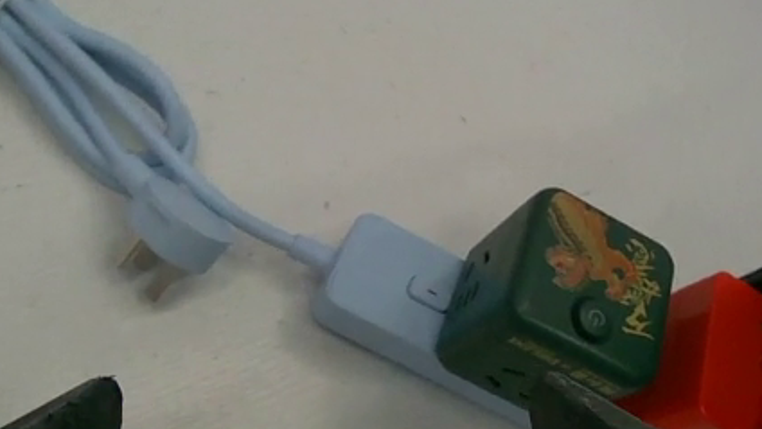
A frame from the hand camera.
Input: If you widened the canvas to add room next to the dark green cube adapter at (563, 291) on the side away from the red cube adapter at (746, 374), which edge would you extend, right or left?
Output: left
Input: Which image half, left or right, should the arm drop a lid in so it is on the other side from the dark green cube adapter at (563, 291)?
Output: left
